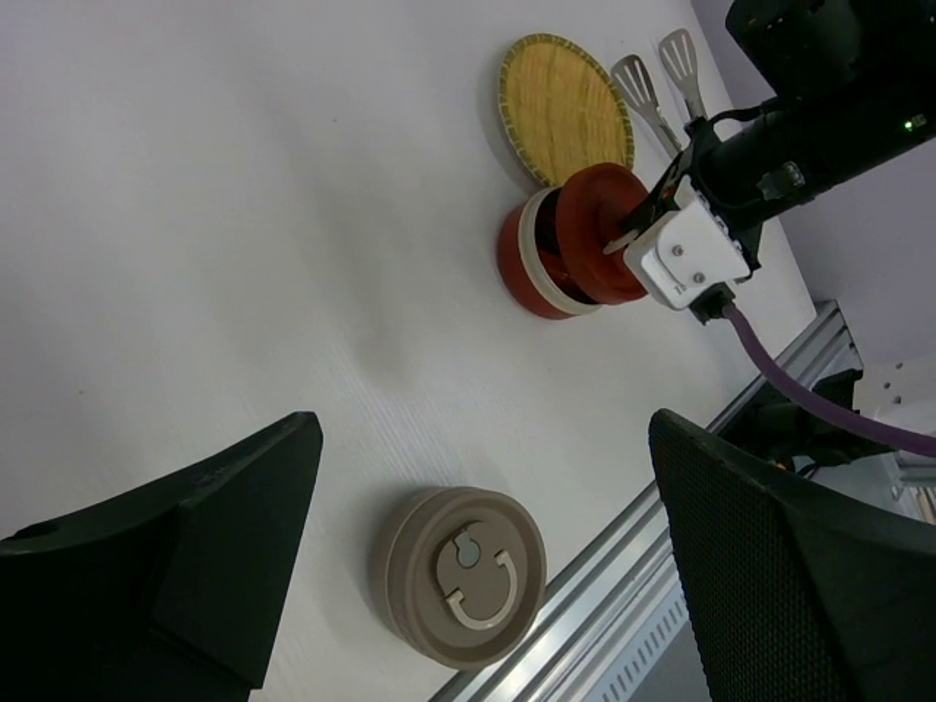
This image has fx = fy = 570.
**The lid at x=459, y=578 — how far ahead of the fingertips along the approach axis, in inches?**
I'd say 1.8 in.

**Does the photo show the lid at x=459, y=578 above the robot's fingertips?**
No.

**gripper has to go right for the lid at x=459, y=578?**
No

